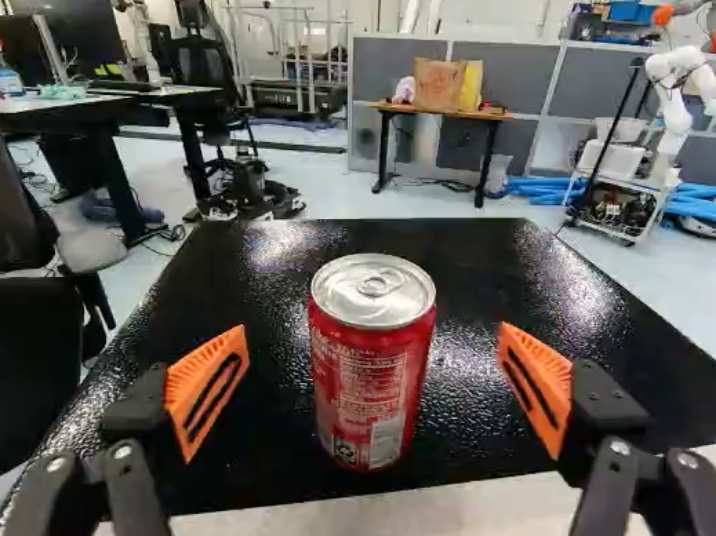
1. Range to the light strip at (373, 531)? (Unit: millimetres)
Approximately 150 mm
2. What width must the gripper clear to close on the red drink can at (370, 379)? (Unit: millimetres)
Approximately 54 mm
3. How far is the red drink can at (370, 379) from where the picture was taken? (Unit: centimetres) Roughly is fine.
Approximately 14 cm
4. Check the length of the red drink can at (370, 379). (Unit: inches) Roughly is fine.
Approximately 4 in
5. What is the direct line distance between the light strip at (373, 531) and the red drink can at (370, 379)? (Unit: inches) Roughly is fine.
Approximately 3 in
